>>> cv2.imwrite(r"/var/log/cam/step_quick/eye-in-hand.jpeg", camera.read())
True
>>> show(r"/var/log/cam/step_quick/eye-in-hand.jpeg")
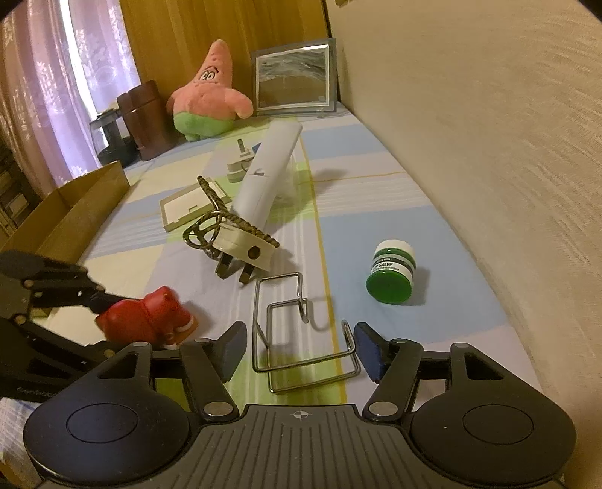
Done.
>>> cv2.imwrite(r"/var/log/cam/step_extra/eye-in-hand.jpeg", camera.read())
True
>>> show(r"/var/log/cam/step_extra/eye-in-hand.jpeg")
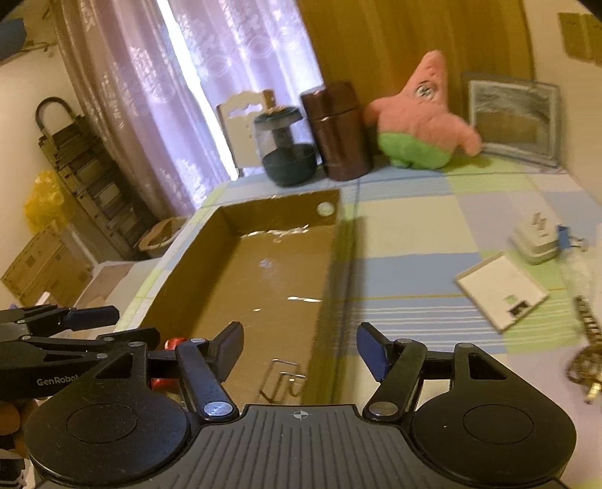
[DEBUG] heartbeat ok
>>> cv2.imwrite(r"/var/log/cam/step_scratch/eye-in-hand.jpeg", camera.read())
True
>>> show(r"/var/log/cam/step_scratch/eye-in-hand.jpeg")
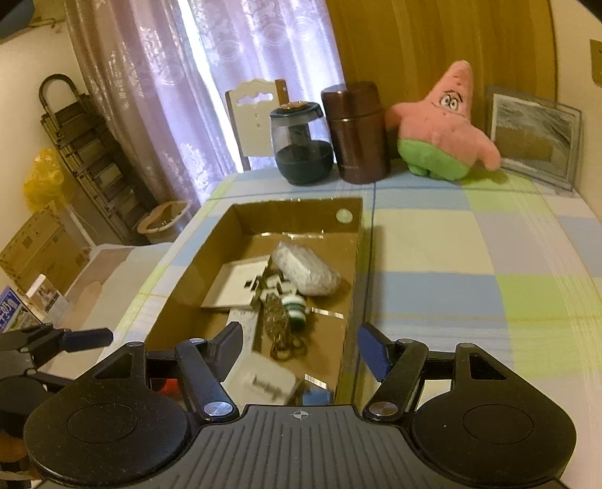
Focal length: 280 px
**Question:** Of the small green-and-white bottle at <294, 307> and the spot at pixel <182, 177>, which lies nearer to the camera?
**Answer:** The small green-and-white bottle at <294, 307>

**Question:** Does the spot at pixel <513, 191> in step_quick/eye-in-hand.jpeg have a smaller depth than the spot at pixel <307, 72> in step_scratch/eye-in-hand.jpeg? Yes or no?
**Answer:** Yes

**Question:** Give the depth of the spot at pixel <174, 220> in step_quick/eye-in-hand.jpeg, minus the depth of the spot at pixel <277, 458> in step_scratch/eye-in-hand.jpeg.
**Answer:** 281mm

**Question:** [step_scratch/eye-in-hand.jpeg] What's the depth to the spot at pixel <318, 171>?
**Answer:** Roughly 549mm

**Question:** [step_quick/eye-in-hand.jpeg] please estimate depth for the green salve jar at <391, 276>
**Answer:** Roughly 168mm

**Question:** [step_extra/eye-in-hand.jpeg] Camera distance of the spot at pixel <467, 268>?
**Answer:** Roughly 292mm

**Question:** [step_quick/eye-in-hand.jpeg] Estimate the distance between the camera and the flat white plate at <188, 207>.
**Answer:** Roughly 342mm

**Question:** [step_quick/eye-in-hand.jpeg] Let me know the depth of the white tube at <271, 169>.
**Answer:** Roughly 267mm

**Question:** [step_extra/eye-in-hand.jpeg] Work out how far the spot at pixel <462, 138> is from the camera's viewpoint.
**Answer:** Roughly 412mm

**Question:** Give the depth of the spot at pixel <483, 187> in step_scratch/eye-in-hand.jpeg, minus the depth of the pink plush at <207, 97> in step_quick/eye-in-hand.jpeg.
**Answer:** -74mm

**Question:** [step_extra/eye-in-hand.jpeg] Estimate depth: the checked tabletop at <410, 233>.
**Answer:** Roughly 369mm

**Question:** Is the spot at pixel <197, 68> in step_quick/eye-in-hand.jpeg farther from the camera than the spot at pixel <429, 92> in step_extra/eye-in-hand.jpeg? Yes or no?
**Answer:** Yes

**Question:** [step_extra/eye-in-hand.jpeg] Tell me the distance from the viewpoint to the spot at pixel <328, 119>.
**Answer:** Roughly 475mm

